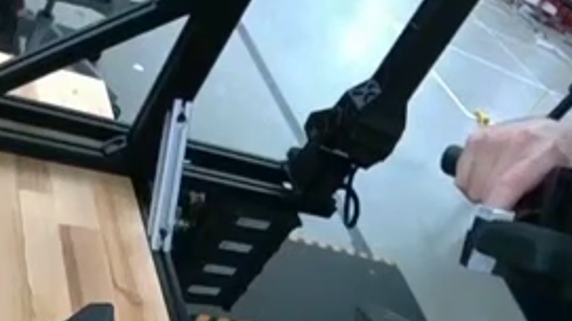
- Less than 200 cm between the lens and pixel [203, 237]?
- yep
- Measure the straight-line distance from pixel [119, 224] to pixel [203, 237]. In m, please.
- roughly 0.174 m
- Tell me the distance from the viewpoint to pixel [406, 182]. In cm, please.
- roughly 340.3 cm
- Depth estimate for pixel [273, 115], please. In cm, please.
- roughly 315.7 cm
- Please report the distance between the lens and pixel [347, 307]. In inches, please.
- roughly 90.5 in
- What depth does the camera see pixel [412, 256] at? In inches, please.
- roughly 113.5 in
